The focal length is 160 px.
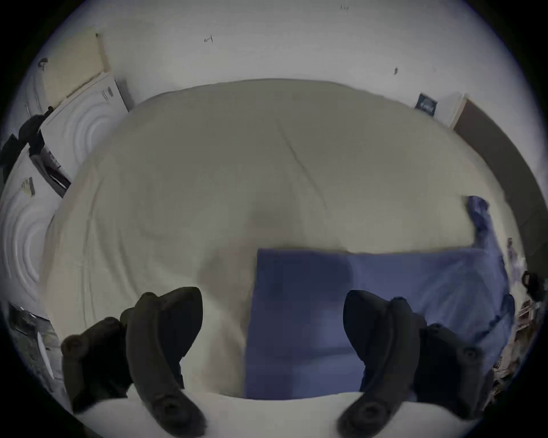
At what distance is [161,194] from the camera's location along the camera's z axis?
0.19 m

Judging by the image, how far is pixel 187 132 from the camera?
0.893 ft

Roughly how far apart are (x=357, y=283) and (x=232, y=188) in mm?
174

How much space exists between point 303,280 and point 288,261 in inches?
0.91

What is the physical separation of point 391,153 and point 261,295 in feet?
1.06

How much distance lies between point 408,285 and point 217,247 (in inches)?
8.41

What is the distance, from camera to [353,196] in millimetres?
185

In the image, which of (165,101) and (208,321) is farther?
(165,101)

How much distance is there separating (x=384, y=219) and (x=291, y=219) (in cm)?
11.7

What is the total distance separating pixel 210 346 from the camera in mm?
108

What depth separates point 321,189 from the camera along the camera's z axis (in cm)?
19.0

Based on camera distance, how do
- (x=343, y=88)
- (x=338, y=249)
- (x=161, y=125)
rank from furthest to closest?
(x=343, y=88) → (x=161, y=125) → (x=338, y=249)

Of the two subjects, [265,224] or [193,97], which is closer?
[265,224]

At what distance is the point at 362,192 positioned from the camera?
18.9cm

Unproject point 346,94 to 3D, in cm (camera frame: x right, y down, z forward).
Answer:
(26.5, -46.1, 43.9)

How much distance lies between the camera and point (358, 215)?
0.17 metres

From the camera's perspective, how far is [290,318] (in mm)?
124

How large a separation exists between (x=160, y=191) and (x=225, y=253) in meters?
0.14

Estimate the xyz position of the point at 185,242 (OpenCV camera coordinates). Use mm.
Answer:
(-97, 25, 157)

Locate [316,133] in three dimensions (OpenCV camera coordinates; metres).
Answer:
(0.075, -0.155, 0.258)

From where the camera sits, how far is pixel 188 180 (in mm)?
202

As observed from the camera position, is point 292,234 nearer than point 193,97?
Yes

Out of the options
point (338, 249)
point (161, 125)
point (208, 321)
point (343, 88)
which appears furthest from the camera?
point (343, 88)
